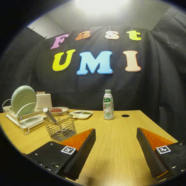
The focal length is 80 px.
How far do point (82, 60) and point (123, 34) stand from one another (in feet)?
2.147

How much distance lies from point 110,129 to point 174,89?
614 millimetres

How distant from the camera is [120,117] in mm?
498

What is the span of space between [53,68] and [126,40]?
3.047 ft

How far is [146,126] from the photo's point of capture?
0.294m

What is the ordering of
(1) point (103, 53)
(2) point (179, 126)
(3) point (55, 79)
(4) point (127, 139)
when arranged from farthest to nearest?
(3) point (55, 79), (1) point (103, 53), (2) point (179, 126), (4) point (127, 139)

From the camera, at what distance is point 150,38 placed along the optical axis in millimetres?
655

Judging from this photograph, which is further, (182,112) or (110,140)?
(182,112)

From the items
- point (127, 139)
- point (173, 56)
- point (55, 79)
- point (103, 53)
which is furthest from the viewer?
point (55, 79)

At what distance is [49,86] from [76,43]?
67.1 centimetres

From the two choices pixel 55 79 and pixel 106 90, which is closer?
pixel 106 90

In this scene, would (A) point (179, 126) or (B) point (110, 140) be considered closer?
(B) point (110, 140)

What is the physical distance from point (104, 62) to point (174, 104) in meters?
0.778

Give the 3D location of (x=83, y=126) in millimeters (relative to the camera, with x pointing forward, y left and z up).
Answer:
(385, 55, -185)

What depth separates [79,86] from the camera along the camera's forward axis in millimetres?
819

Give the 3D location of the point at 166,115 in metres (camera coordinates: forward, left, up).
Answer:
(0.488, -0.603, -0.226)

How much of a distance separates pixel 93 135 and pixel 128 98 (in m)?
0.671

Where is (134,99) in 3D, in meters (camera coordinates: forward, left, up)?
(0.702, -0.371, -0.074)

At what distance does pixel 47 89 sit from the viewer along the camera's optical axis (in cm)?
91.1

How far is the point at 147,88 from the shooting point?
679 mm

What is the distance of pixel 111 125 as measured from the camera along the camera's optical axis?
0.382m

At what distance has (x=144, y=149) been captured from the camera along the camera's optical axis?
0.076 m

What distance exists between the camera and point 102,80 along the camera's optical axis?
0.776 meters
